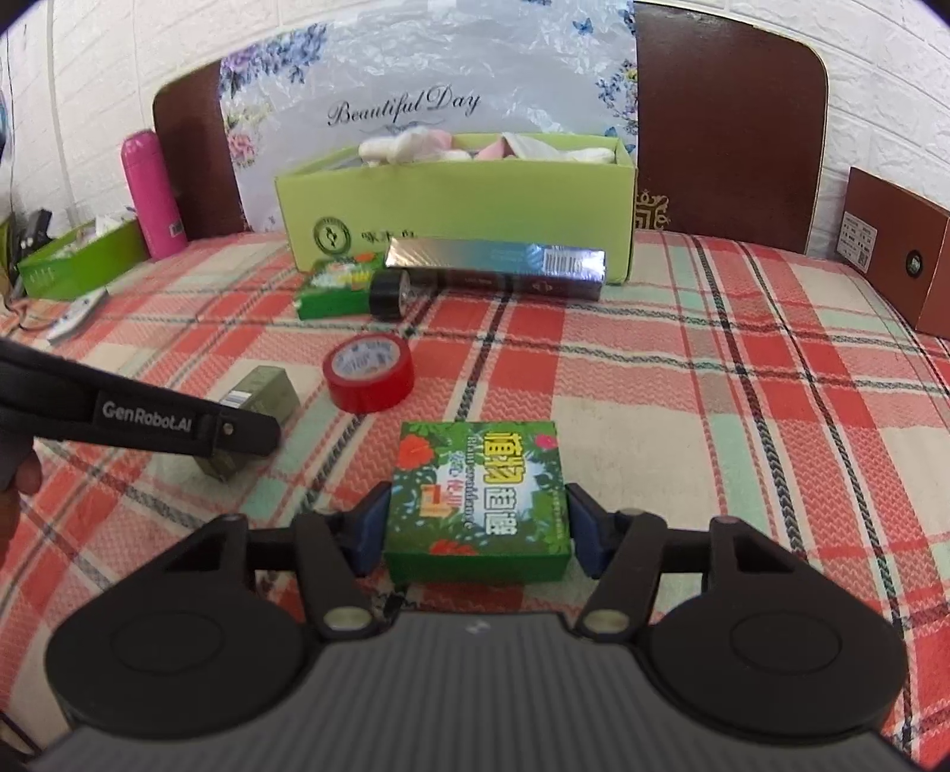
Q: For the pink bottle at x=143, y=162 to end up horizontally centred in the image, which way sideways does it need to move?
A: right
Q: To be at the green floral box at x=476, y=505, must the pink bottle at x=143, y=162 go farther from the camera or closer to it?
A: closer
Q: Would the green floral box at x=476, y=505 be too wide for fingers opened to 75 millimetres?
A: no
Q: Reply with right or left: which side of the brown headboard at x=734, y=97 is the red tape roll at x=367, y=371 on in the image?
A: left
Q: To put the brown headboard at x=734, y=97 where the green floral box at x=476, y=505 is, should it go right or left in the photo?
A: left
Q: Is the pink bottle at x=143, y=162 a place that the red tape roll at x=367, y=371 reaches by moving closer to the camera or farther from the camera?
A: farther
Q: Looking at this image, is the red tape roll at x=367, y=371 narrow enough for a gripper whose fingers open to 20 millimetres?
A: no
